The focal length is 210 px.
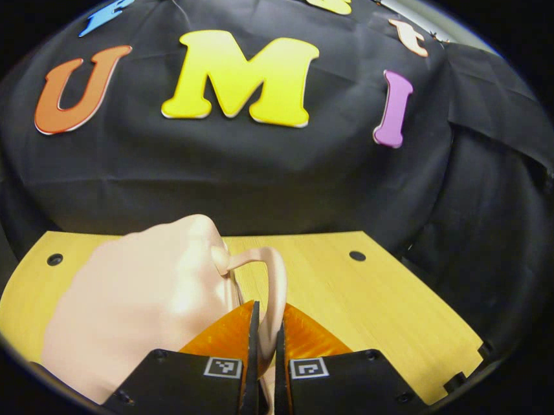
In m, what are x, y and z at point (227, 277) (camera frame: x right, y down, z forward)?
(-0.040, 0.065, 0.157)

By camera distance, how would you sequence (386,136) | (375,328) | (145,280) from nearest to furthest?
(145,280) < (375,328) < (386,136)

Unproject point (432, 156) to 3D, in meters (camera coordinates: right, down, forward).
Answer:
(0.625, -0.245, 0.641)

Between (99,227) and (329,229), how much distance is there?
2.326 ft

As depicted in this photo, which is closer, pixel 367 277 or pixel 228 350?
pixel 228 350

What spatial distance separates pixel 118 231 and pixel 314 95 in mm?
657

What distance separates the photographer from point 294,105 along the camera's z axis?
45.2 cm

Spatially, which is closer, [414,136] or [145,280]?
[145,280]

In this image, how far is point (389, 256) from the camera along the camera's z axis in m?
0.556

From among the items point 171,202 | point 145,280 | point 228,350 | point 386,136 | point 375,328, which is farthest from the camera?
point 386,136

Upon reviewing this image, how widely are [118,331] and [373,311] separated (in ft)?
1.385

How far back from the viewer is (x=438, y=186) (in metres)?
0.663

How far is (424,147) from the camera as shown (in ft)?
2.030

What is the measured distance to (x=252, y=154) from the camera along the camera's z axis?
18.64 inches

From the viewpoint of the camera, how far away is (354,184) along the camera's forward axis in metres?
0.612

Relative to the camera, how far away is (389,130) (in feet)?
1.800

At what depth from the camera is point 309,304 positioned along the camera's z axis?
0.347m

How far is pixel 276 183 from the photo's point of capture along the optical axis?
0.527 meters

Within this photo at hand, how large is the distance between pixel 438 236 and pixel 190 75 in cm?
107.4

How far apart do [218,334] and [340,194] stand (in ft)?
1.920

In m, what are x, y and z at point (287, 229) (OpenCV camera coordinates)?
(0.030, 0.073, 0.611)

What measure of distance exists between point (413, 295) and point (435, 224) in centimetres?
50.6

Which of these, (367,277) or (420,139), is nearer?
(367,277)
